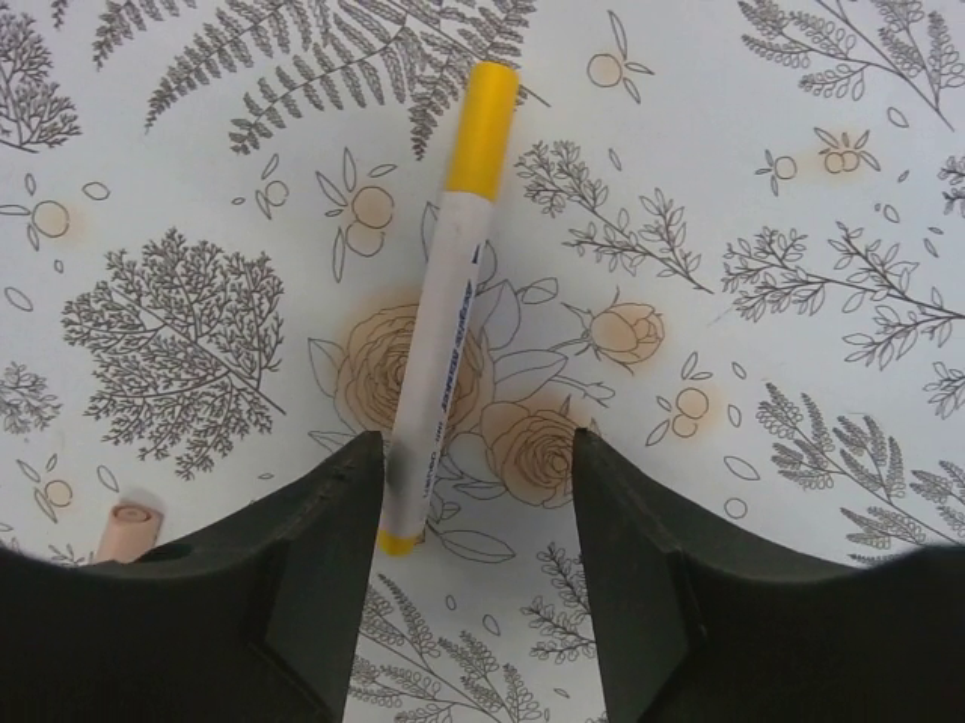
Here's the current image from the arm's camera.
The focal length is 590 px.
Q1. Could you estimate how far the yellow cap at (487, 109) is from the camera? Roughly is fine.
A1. 5 inches.

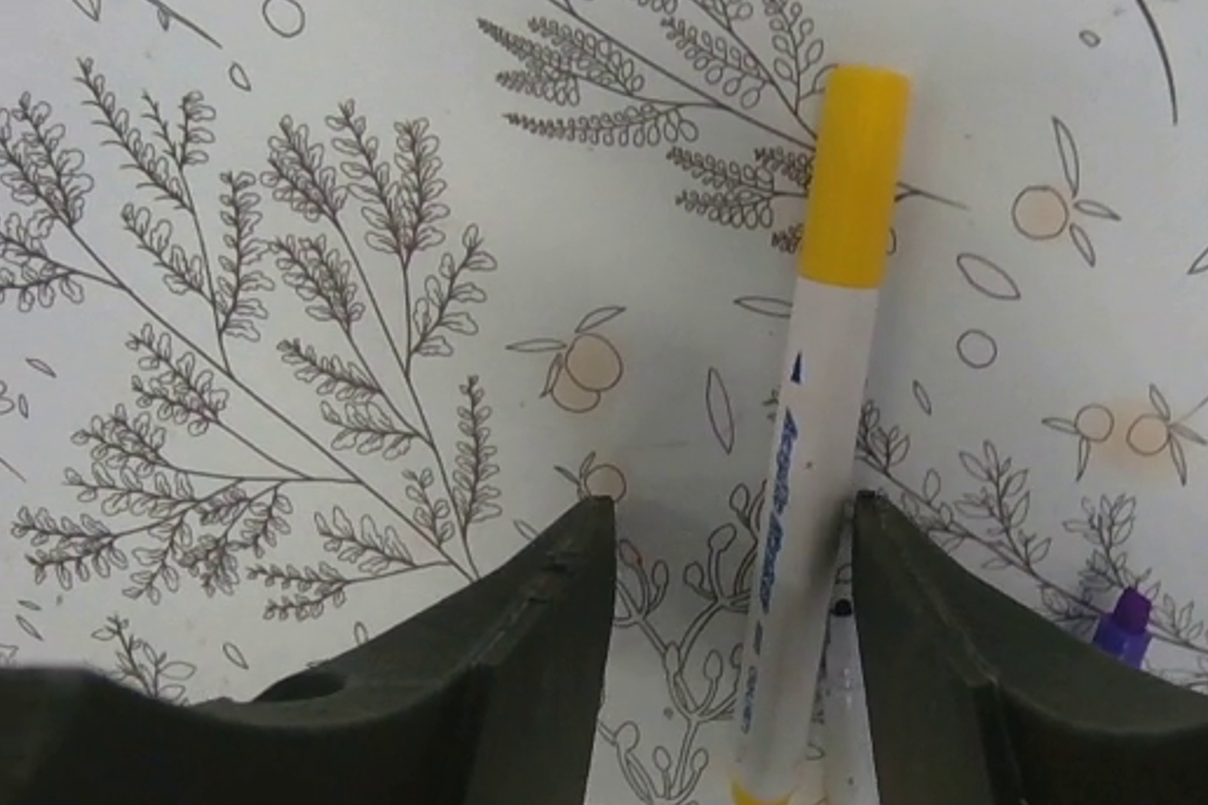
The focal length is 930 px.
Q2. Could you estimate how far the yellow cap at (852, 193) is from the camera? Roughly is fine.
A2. 5 inches.

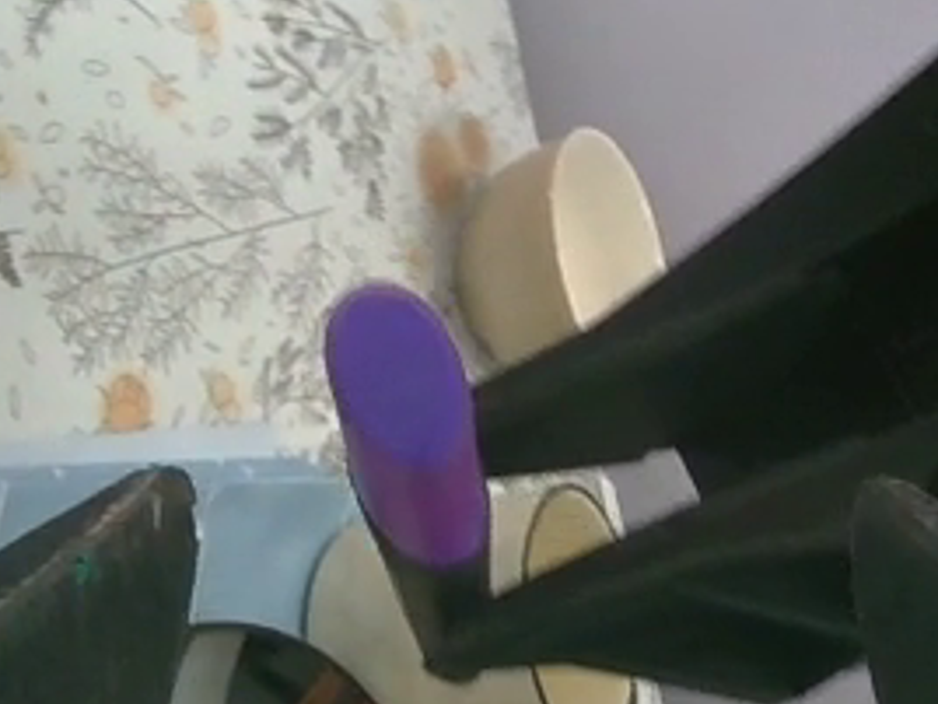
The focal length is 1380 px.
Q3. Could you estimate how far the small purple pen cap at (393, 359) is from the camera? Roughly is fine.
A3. 6 inches.

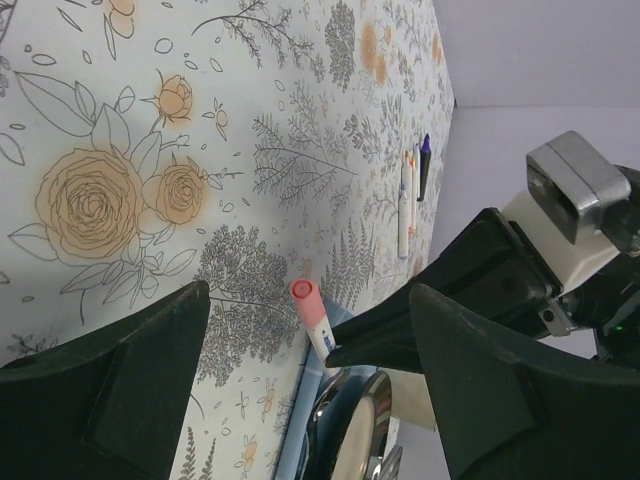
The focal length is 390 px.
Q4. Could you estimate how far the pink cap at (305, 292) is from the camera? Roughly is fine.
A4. 7 inches.

